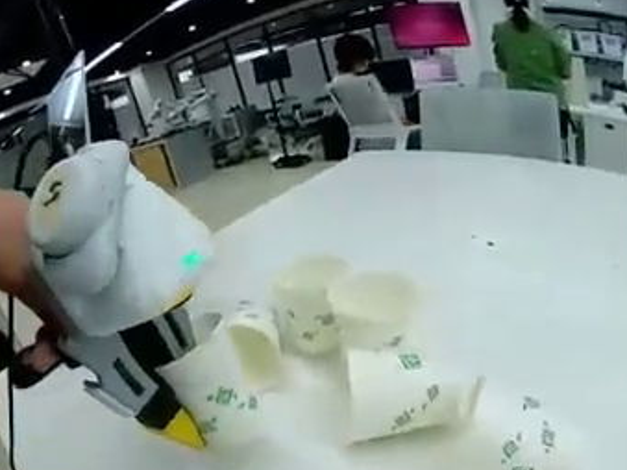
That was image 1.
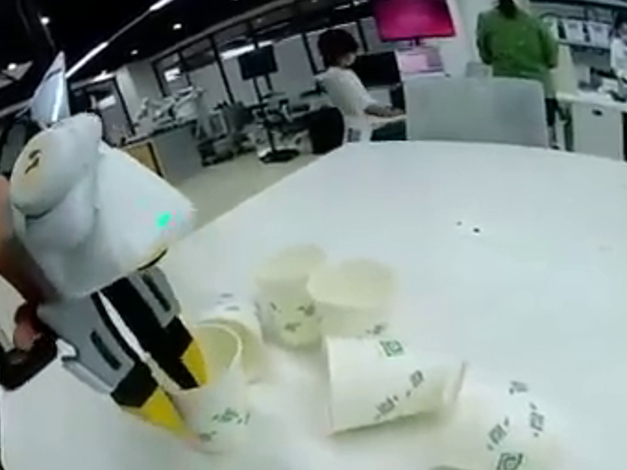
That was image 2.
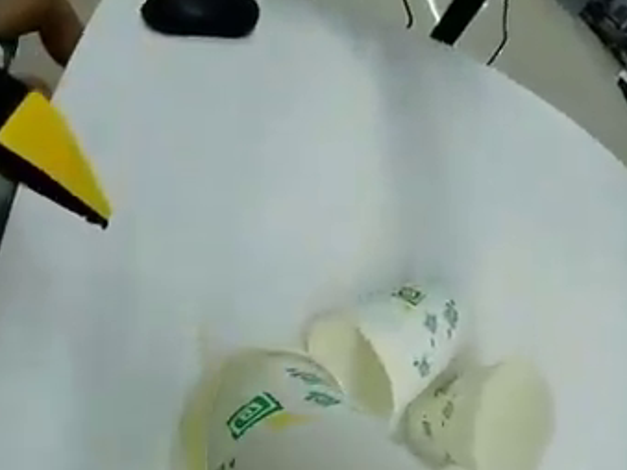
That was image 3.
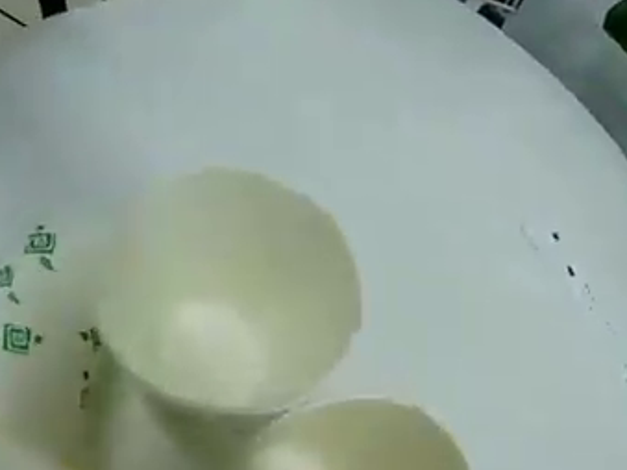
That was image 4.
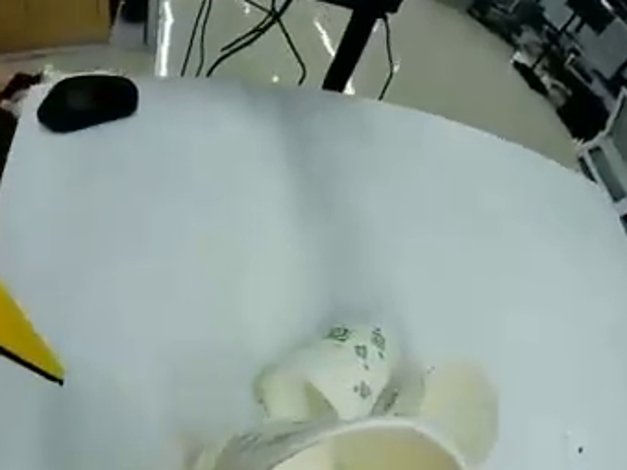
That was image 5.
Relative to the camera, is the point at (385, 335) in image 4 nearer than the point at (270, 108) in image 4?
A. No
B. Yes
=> B
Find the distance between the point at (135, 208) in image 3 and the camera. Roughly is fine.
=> 0.2 meters
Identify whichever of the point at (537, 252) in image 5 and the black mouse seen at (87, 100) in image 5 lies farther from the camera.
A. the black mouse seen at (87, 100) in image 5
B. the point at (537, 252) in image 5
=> B
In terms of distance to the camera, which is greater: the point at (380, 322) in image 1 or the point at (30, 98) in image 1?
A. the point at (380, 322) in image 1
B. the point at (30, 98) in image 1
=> B
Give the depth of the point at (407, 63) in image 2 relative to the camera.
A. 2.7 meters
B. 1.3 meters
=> A
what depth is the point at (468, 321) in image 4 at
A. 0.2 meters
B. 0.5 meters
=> A
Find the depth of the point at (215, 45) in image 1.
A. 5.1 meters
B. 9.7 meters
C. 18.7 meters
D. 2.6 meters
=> A
